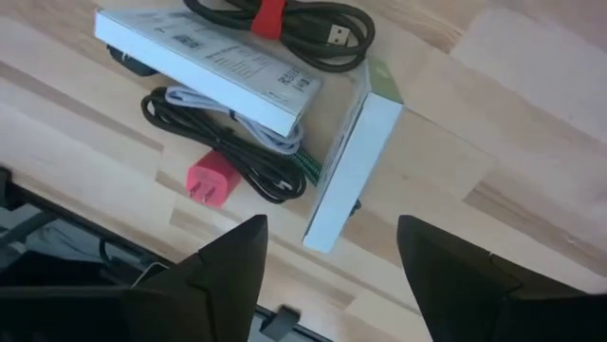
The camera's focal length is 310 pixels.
After exchanging the two side halves of this picture, would the left half contain the pink block at x=210, y=182? -> No
To tow the pink block at x=210, y=182 toward the nearer side edge of the picture, do you pull it left? -> Yes
If the camera pans steadily, which direction, right or left, keeps the flat white box at x=210, y=66 in view the longest? -> Left
